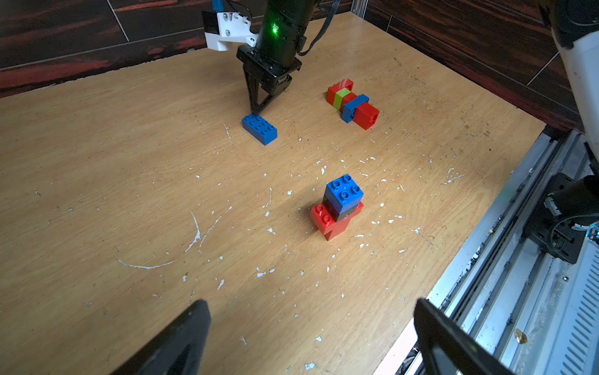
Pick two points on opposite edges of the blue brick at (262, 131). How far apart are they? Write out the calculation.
True size ≈ 6.8 cm
Edges: (245, 116), (273, 140)
Size in the image = √((273 - 245)² + (140 - 116)²) = 37 px
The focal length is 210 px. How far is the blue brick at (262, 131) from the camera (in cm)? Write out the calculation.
Distance = focal length × true size / size in the image = 210 × 6.8 / 37 = 38.6 cm
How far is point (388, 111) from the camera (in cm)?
48.5
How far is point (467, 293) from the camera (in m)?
0.301
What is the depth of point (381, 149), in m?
0.417
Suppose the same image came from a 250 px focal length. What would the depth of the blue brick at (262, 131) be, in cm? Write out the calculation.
Distance = focal length × true size / size in the image = 250 × 6.8 / 37 = 45.9 cm
